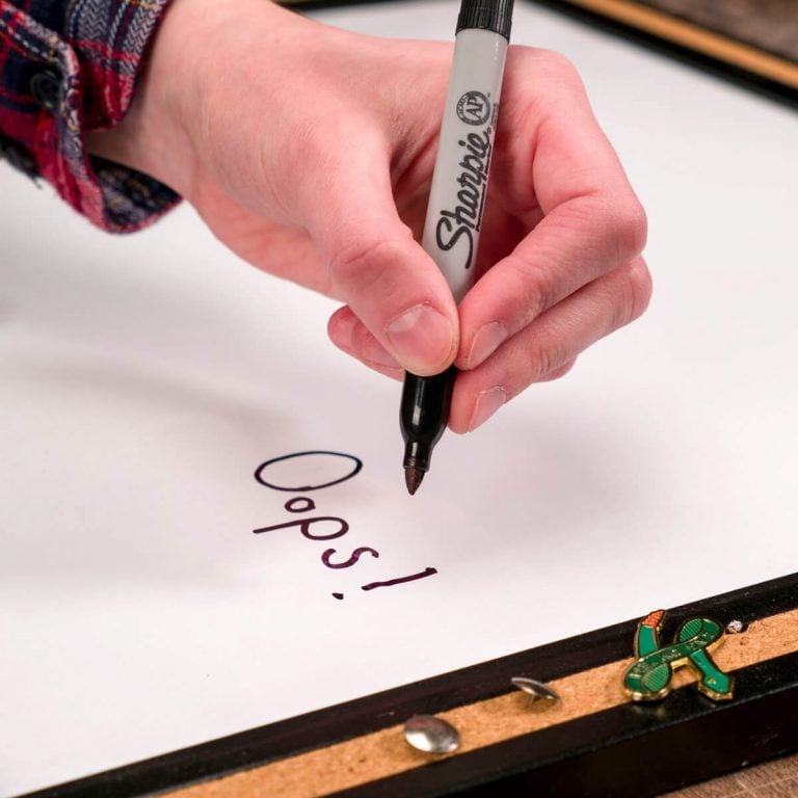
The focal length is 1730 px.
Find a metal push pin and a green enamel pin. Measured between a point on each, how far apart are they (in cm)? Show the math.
Metal push pin: at (431, 735), depth: about 33.9 cm
Green enamel pin: at (673, 657), depth: about 35.5 cm
Difference across the image: about 5.2 cm
Depth difference = 35.5 - 33.9 = 1.6 cm
Total distance = sqrt(difference across the image^2 + depth difference^2) = sqrt(5.2^2 + 1.6^2) = 5.4 cm
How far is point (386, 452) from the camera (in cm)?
43.8
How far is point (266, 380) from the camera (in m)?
0.469
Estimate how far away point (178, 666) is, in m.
0.366
